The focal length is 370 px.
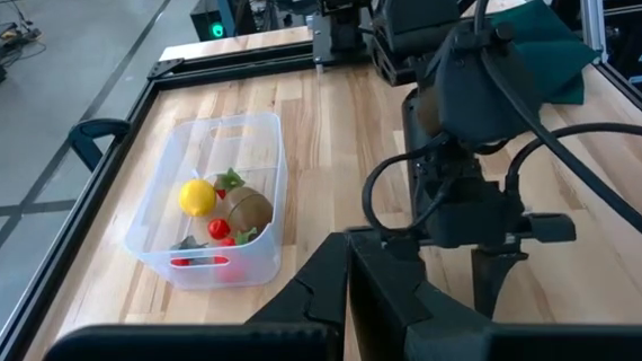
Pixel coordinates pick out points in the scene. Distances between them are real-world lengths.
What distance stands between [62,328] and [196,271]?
0.160 meters

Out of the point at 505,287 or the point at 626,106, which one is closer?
the point at 505,287

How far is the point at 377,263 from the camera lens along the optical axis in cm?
8.3

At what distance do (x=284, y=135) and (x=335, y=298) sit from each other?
0.502m

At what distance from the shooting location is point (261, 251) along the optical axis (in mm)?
353

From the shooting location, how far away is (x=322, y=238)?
414mm

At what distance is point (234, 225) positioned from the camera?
0.398m

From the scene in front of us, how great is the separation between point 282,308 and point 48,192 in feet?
7.790

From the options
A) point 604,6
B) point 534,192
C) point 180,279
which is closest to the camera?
point 180,279

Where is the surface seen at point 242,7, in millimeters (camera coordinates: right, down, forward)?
(-373, -824, 1749)

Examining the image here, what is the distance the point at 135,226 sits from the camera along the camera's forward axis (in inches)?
17.45

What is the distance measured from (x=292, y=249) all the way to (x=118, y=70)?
2.996 meters

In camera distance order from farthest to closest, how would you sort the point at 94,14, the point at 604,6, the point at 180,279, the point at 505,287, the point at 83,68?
1. the point at 94,14
2. the point at 83,68
3. the point at 604,6
4. the point at 180,279
5. the point at 505,287

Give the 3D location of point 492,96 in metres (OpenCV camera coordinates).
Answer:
(0.108, -0.053, 0.230)

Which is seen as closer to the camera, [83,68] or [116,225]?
[116,225]

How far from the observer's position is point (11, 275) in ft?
5.157

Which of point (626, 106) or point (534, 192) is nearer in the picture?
point (534, 192)

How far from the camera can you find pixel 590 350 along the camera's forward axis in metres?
0.036

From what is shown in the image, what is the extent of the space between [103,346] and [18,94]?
3.665m

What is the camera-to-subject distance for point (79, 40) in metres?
3.371

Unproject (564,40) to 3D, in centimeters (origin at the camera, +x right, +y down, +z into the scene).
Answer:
(34.8, -20.0, 52.0)

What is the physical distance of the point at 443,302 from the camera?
65mm

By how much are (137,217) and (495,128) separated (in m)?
0.401
